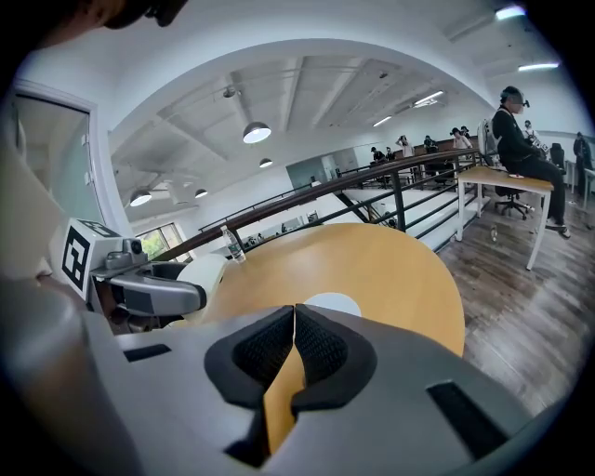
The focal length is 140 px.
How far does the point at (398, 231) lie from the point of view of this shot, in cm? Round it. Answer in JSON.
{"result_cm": 49}
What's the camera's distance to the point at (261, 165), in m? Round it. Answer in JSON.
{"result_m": 4.92}
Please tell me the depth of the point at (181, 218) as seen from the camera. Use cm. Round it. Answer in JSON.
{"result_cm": 546}
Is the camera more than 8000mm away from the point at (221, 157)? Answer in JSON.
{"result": false}
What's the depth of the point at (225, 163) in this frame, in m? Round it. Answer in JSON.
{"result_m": 5.24}
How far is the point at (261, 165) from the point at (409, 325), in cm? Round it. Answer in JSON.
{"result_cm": 571}
